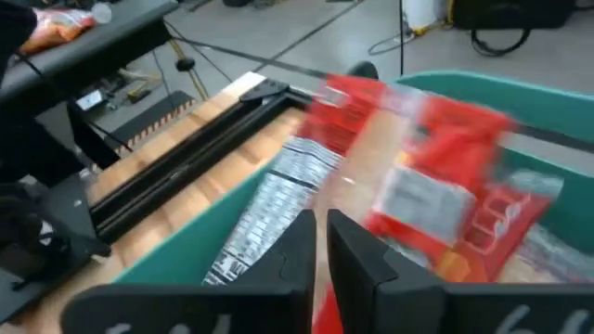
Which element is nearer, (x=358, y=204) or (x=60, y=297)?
(x=358, y=204)

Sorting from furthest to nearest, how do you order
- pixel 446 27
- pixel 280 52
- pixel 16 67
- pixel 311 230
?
pixel 280 52, pixel 446 27, pixel 16 67, pixel 311 230

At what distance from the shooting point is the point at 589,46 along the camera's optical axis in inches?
59.49

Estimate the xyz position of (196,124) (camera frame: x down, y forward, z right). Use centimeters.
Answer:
(-7.0, 48.5, -16.0)

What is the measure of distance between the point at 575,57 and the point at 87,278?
2121 millimetres

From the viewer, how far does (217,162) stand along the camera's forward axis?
1.326 feet

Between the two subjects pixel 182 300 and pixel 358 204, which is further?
pixel 358 204

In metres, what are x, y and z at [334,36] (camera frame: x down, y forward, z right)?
(-1.140, 2.590, 0.343)

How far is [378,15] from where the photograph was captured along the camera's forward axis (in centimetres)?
262.1

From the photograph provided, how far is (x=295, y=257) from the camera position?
69mm

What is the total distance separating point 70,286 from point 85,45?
442mm

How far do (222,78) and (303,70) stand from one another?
79.2 cm

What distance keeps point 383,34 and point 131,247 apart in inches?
96.54

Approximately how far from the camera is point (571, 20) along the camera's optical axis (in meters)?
1.702

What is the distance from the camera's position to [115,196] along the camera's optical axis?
1.288 ft

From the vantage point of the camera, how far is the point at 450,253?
12.3cm

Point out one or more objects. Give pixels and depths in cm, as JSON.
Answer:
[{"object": "bag", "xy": [422, 186], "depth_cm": 13.3}]

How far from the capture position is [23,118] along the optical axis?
51.1cm
